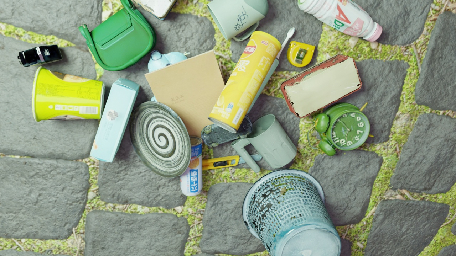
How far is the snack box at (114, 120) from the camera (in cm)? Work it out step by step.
Edges: (127, 79), (100, 160)
Actual size across the line of sight ~ 18.8 cm
Size in pixels = sqrt((127 - 100)**2 + (160 - 79)**2) = 85 px
Focal length ~ 330 px
Distance from the camera = focal length * actual size / size in pixels = 330 * 18.8 / 85 = 73.0 cm
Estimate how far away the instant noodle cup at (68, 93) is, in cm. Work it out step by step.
Edges: (32, 93), (104, 93)
Actual size across the line of sight ~ 14.9 cm
Size in pixels = 104 - 32 = 72 px
Distance from the camera = focal length * actual size / size in pixels = 330 * 14.9 / 72 = 68.3 cm
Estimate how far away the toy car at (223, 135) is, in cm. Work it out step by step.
Edges: (201, 139), (252, 125)
Actual size across the line of sight ~ 12.0 cm
Size in pixels = sqrt((252 - 201)**2 + (139 - 125)**2) = 53 px
Distance from the camera = focal length * actual size / size in pixels = 330 * 12.0 / 53 = 74.7 cm
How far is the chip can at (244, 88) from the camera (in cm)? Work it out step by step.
Edges: (270, 34), (221, 127)
Actual size across the line of sight ~ 22.4 cm
Size in pixels = sqrt((270 - 221)**2 + (127 - 34)**2) = 105 px
Distance from the camera = focal length * actual size / size in pixels = 330 * 22.4 / 105 = 70.4 cm
